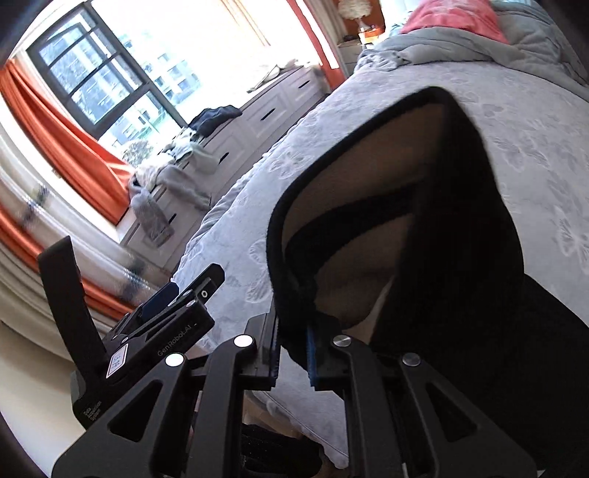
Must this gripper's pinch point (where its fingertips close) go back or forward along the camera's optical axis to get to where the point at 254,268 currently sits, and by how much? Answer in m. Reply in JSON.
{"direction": "forward", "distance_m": 0.236}

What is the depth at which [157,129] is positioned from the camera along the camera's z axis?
4.843ft

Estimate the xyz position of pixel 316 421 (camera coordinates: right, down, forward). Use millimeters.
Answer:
(26, 211, 196)

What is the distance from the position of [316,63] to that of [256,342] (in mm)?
1964

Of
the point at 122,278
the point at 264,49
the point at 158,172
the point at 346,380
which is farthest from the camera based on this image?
the point at 264,49

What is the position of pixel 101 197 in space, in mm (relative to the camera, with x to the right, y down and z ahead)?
(-1179, -255, 1001)

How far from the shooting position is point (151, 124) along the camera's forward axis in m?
1.421

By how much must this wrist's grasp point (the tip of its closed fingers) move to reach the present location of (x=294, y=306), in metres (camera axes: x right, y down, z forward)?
(-0.001, -0.007, -0.036)

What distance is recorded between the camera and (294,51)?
4.524 feet

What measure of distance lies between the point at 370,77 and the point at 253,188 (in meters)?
0.604

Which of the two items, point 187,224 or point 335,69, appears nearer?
point 187,224

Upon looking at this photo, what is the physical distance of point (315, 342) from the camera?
78 mm

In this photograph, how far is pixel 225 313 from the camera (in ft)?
1.121

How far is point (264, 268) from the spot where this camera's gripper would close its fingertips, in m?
0.232

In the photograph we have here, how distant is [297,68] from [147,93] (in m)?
1.228

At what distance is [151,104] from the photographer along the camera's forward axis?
4.412 ft

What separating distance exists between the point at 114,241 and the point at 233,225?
878 millimetres

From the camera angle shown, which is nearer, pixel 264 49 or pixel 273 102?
pixel 273 102

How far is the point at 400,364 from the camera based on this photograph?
0.202ft

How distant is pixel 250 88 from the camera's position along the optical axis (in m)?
1.365

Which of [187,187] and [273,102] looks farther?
[273,102]

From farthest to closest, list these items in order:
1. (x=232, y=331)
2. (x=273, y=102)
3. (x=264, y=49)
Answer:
(x=264, y=49) > (x=273, y=102) > (x=232, y=331)

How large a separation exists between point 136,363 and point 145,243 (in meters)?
1.203

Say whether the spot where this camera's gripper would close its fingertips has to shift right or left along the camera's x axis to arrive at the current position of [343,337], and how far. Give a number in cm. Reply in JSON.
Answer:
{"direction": "right", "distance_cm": 1.8}

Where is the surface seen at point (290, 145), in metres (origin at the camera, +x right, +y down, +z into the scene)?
(-0.006, -0.235, 0.537)

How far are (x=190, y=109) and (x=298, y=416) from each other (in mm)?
2124

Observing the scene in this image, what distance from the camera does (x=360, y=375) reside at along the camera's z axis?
0.188ft
